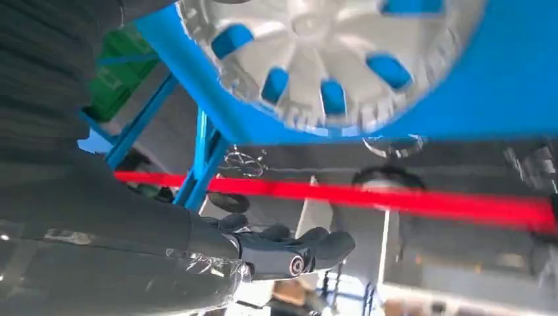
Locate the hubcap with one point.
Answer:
[329,59]

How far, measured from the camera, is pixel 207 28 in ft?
1.368
